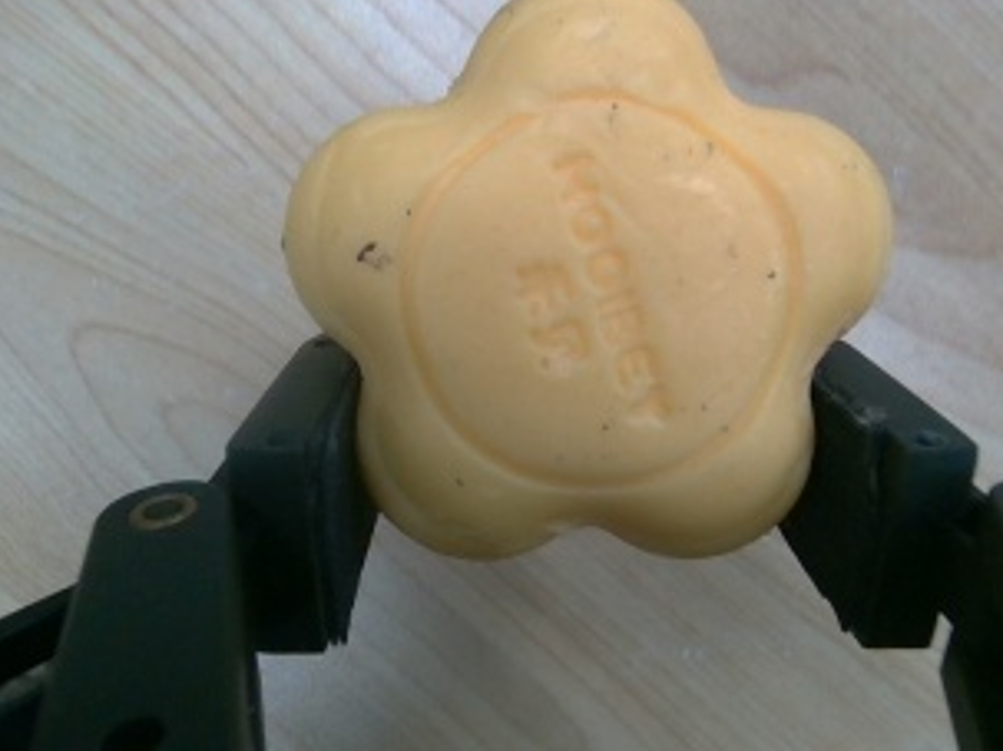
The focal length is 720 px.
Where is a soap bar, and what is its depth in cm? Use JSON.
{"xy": [590, 239], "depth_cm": 6.6}
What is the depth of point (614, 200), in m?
0.066
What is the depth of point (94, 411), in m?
0.133
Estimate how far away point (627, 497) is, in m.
0.071
